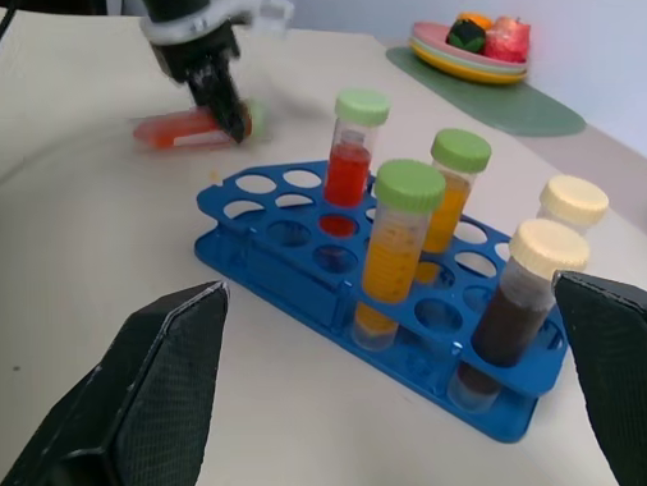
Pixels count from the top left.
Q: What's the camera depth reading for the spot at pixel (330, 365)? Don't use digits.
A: thirty centimetres
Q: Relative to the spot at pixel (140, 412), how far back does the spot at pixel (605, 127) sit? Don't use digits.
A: sixty-three centimetres
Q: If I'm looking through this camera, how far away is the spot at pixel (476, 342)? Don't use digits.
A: twenty-five centimetres
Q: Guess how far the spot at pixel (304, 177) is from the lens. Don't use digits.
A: forty-three centimetres
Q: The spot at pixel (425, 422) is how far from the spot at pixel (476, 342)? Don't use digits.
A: six centimetres
